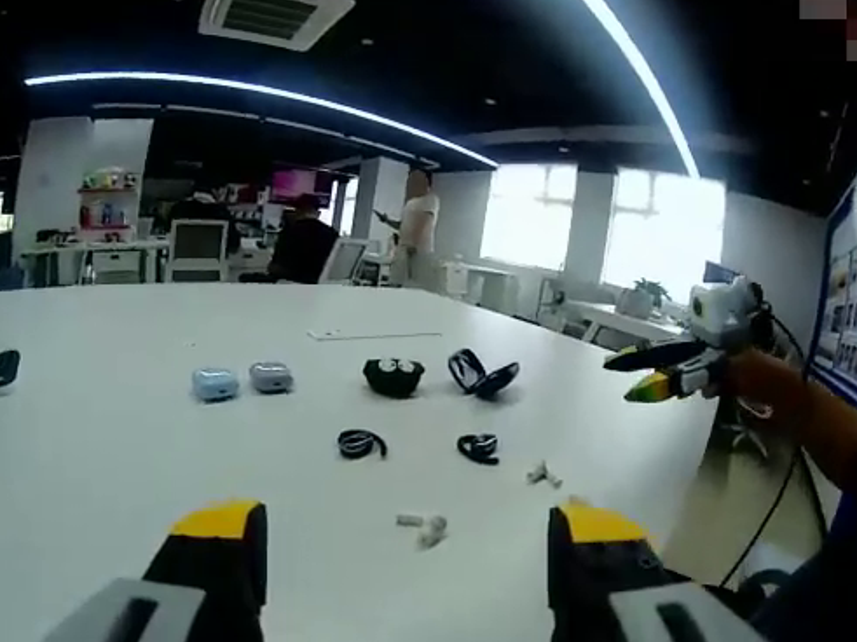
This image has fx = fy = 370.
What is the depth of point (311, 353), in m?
0.55
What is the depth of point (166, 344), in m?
0.47
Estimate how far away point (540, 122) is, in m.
3.70
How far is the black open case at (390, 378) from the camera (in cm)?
45.2
